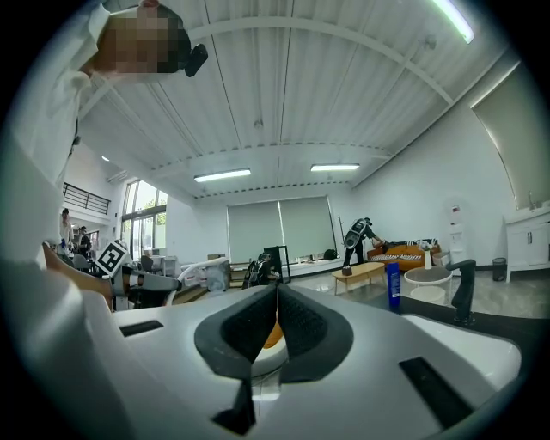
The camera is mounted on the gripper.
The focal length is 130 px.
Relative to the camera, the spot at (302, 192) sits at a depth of 4.317 meters.
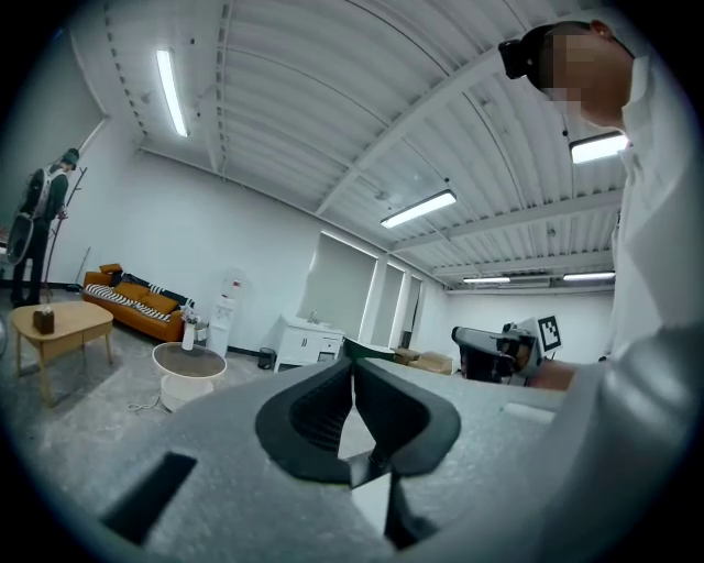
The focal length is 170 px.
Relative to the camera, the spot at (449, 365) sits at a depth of 2.797 meters.
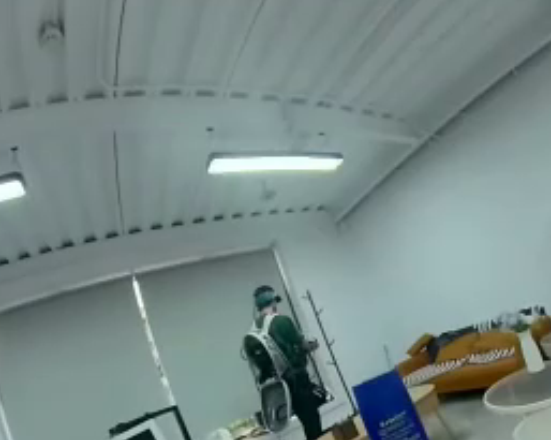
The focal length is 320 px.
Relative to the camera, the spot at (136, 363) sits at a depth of 3.510 meters.
